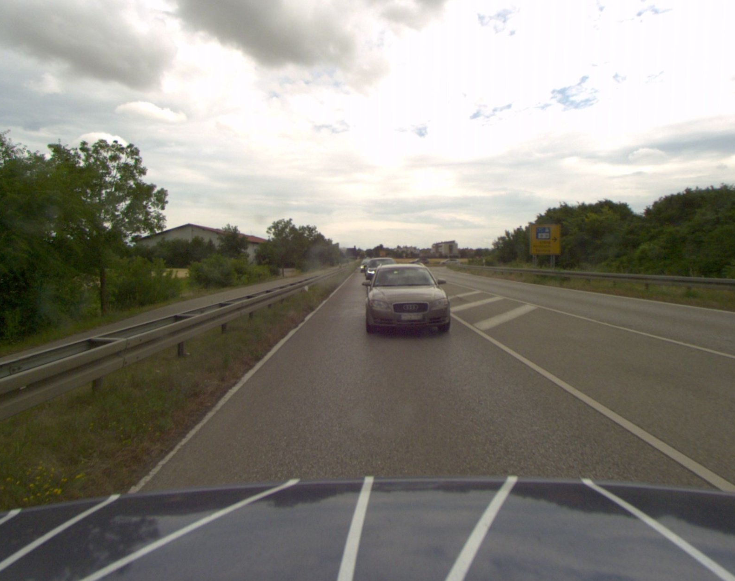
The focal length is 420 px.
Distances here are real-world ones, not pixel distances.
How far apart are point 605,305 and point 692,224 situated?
63.4 ft

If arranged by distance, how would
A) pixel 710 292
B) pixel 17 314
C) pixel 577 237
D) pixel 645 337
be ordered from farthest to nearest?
pixel 577 237 > pixel 710 292 > pixel 17 314 > pixel 645 337

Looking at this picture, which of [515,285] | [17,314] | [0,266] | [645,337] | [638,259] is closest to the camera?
[645,337]

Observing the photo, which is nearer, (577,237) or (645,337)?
(645,337)

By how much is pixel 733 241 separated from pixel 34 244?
97.3 feet

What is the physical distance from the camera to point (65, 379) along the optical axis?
4.23 m

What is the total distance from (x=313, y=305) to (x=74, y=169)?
318 inches

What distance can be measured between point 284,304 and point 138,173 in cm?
693

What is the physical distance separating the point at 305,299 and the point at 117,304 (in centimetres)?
772

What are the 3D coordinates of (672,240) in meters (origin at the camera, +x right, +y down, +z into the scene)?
(20.18, -3.35, 27.68)

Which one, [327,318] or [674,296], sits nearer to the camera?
[327,318]

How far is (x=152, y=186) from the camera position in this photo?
14937 millimetres

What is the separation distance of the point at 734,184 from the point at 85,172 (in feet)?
126

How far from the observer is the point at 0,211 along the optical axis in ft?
28.4

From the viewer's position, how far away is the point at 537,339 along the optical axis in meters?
8.37

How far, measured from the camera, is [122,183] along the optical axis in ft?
44.4

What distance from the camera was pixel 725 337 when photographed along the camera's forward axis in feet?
26.4

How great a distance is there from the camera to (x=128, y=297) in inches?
673

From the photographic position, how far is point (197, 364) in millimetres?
6113

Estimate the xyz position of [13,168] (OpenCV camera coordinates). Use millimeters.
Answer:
(-8199, -2839, 9714)

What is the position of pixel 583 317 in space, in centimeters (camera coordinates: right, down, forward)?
(562, 68, 1103)

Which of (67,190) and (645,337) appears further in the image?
(67,190)

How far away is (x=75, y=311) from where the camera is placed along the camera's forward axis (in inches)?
482
